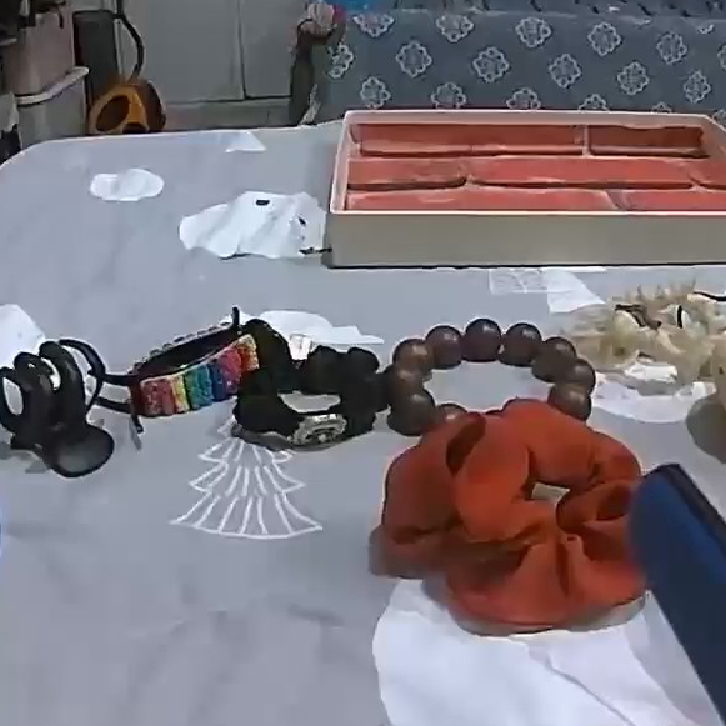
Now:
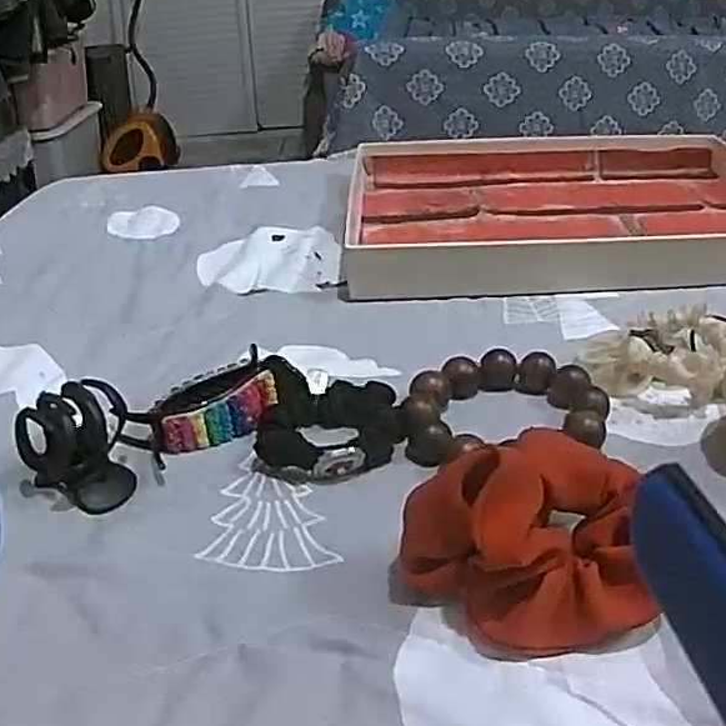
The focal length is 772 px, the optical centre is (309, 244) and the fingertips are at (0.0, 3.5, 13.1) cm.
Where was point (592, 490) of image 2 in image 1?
[578, 463]
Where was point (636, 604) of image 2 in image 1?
[620, 580]
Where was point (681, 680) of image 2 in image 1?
[668, 661]
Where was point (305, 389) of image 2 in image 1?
[286, 354]
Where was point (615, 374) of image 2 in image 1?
[601, 348]
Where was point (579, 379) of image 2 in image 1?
[564, 351]
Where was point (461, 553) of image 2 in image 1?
[443, 523]
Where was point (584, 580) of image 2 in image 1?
[568, 554]
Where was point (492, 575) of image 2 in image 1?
[475, 547]
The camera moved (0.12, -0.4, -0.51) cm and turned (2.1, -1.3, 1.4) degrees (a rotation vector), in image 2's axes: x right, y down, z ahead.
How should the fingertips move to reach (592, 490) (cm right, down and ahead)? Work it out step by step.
Match in image 1: (578, 463)
Lens distortion: too large to triangulate
Depth ≈ 24.3 cm
Right of the camera ≈ 9.7 cm
Down from the camera ≈ 8.5 cm
Offset = (right, down, depth) − fingertips = (9.7, 8.5, 24.3) − (0.0, 3.5, 13.1) = (9.7, 5.0, 11.2) cm
Is that point where the fingertips would close? no
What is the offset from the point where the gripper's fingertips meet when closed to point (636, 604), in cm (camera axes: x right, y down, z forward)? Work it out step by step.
Match in image 1: (620, 580)
Lens distortion: too large to triangulate
Depth ≈ 21.1 cm
Right of the camera ≈ 10.4 cm
Down from the camera ≈ 11.5 cm
Offset = (right, down, depth) − fingertips = (10.4, 11.5, 21.1) − (0.0, 3.5, 13.1) = (10.4, 8.0, 8.0) cm
Is that point where the fingertips would close? no
